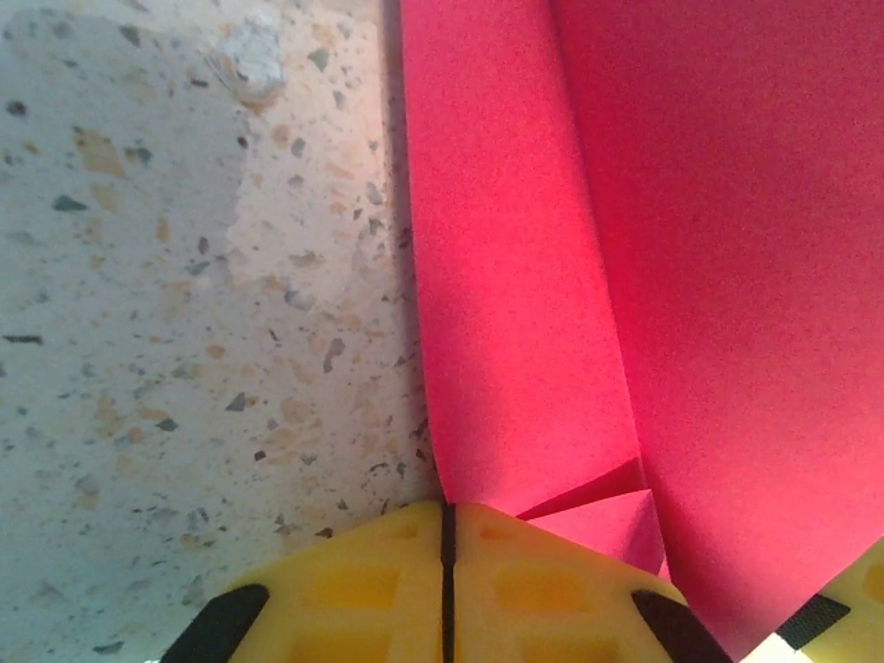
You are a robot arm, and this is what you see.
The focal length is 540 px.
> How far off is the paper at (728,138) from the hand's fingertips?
75 millimeters, roughly.
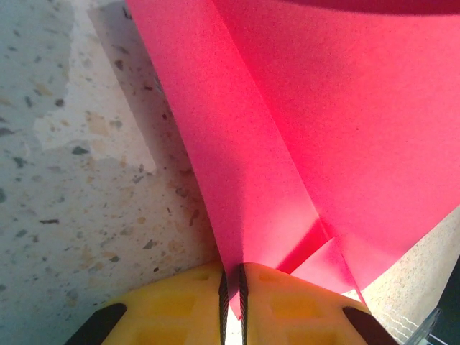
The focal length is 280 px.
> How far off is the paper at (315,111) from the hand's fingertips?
58 millimeters, roughly.
